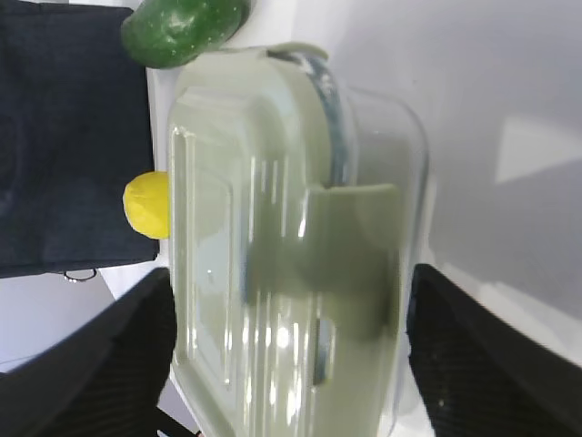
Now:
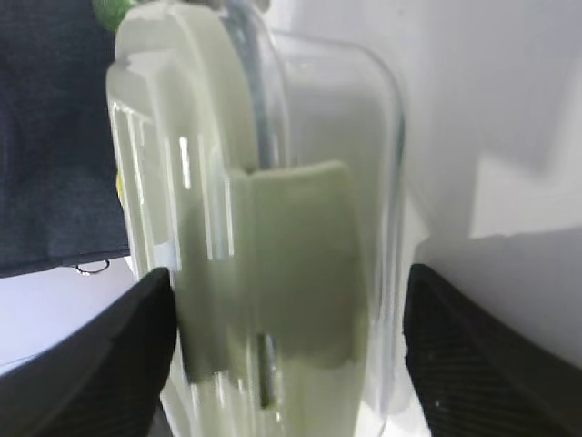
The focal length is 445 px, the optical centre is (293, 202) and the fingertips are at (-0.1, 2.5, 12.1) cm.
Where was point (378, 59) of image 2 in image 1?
[411, 111]
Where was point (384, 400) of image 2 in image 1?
[392, 403]
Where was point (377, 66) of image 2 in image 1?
[410, 116]
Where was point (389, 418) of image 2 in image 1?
[398, 419]
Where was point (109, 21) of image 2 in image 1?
[140, 51]
